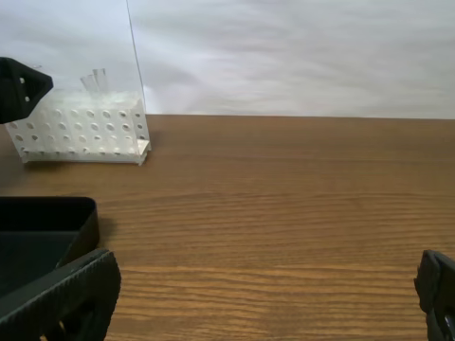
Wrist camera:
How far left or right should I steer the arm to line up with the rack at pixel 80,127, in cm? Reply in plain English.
Centering the tool tip on the rack at pixel 80,127 calls for a sideways translation of 26.9 centimetres left.
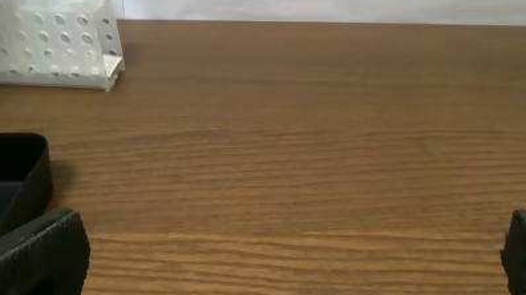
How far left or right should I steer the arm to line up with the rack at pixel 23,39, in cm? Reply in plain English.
Centering the tool tip on the rack at pixel 23,39 calls for a sideways translation of 27.9 centimetres left.
